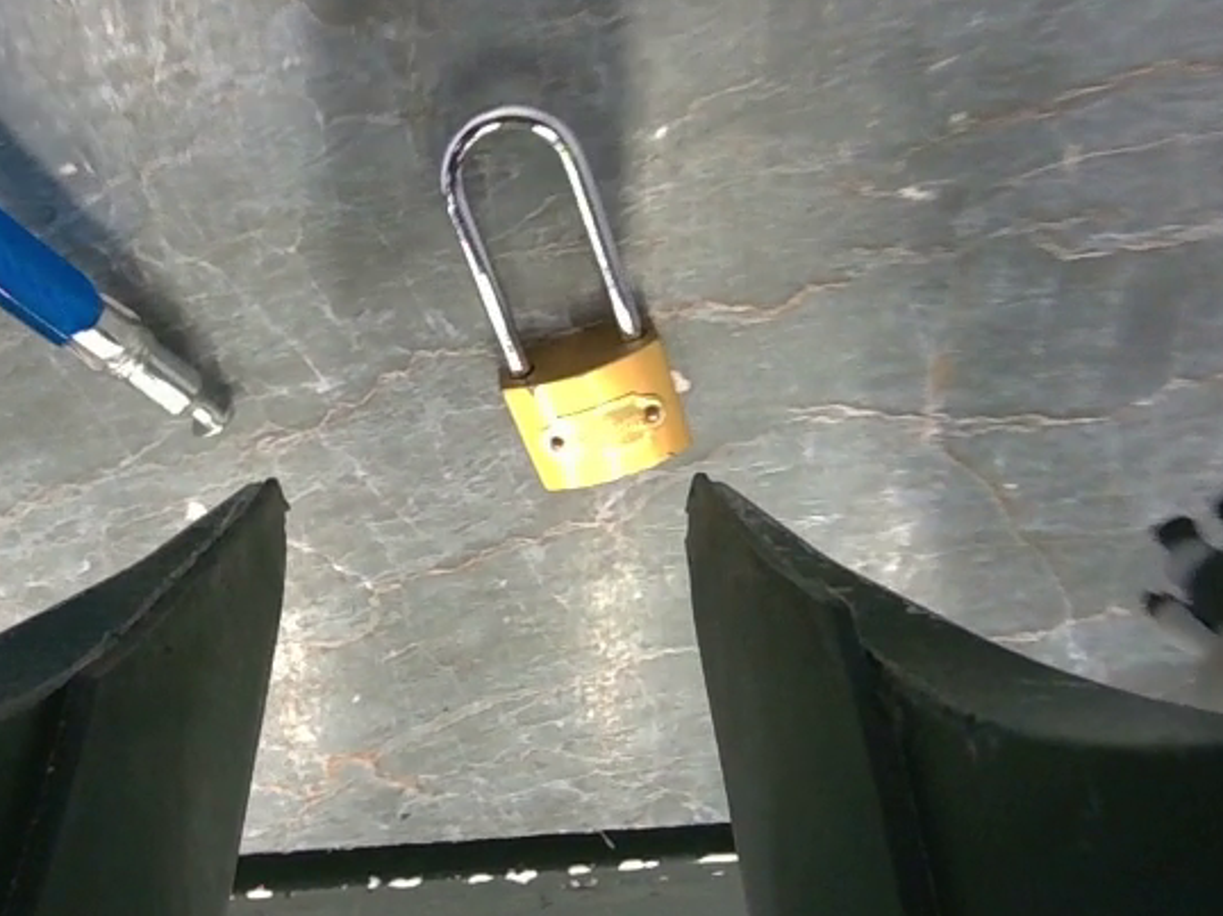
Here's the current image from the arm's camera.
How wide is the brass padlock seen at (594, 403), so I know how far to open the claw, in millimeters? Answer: 25 mm
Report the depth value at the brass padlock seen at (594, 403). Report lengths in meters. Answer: 0.175 m
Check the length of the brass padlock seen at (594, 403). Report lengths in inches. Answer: 2.8 in
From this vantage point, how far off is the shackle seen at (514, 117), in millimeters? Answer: 158 mm
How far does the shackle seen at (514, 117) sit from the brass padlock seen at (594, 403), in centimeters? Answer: 5.1 cm
